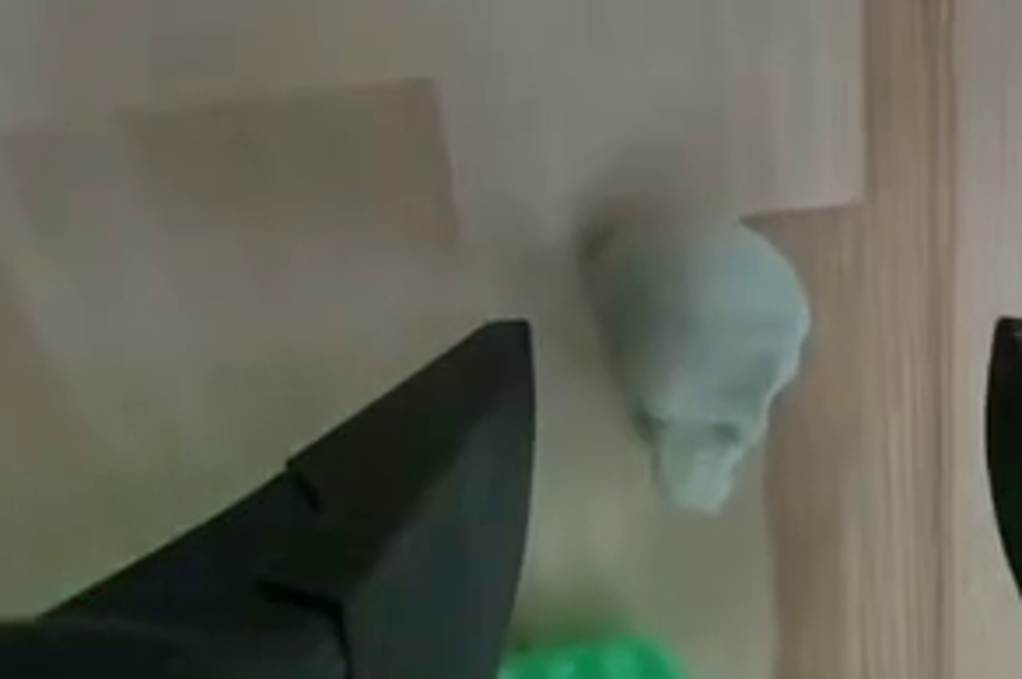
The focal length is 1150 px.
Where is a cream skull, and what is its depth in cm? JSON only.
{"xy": [701, 344], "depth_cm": 11.8}
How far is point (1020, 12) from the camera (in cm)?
11.8
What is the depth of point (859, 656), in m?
0.15
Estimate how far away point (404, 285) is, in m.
0.12
